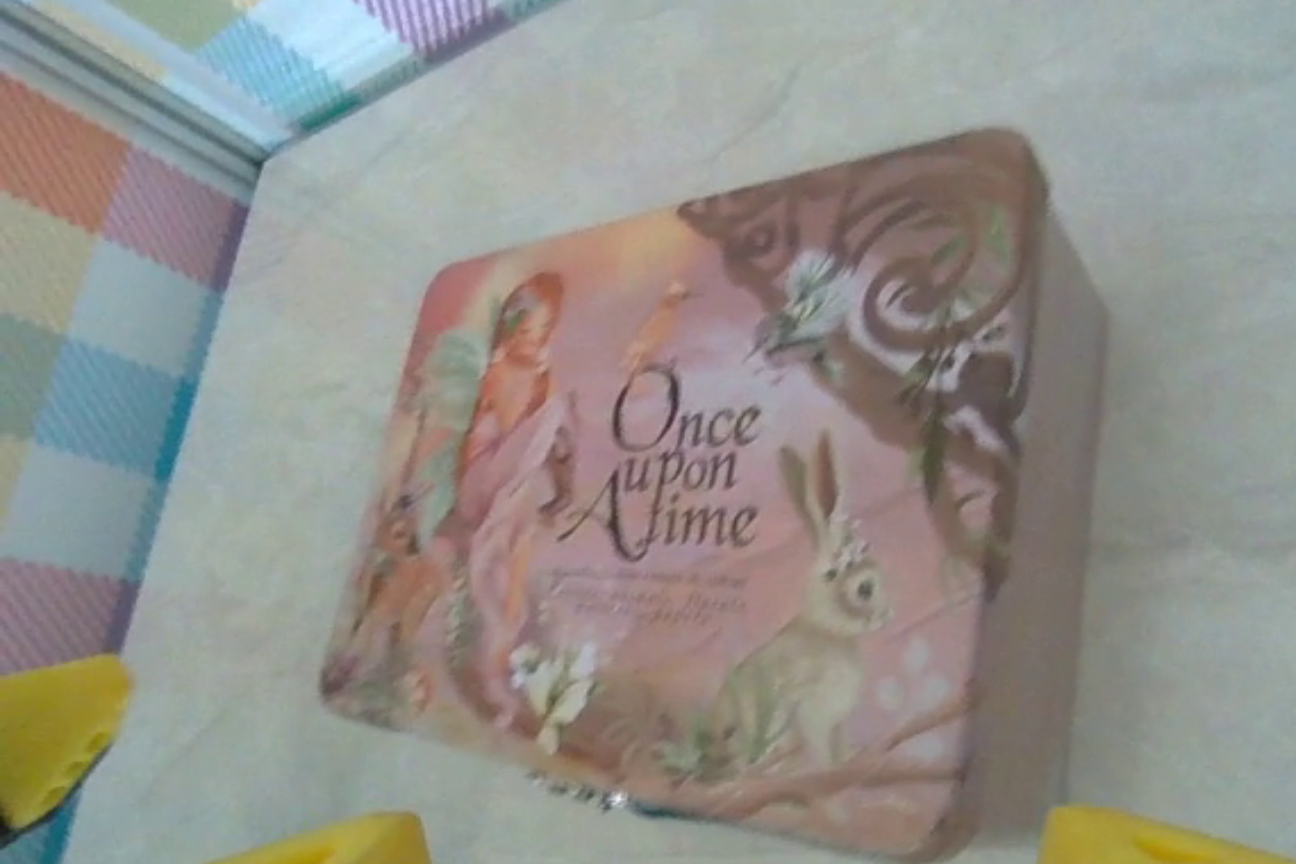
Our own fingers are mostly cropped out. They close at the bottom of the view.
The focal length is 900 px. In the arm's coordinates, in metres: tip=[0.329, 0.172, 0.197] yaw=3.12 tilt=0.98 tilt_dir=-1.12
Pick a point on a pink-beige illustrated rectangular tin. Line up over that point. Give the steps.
Pink-beige illustrated rectangular tin: at (685, 562)
Where the gripper would land: (1124, 857)
Error right in the image ≈ -0.083 m
Error up in the image ≈ 0.076 m
Image right, in the arm's axes = (cos(yaw), sin(yaw)) = (cos(3.12), sin(3.12)) = (-1.000, 0.022)
Image up, in the arm's axes = (-sin(yaw), cos(yaw)) = (-0.022, -1.000)
Move = error right · image right + error up · image up = -0.083 · (-1.000, 0.022) + 0.076 · (-0.022, -1.000) = (0.081, -0.078) m
New position = tip + move = (0.329, 0.172) + (0.081, -0.078) = (0.410, 0.094) m
Length of the move = √(0.081² + (-0.078)²) = 0.112 m
Lined up before moving (within 0.02 m)? 0.112 ≥ 0.02, so no
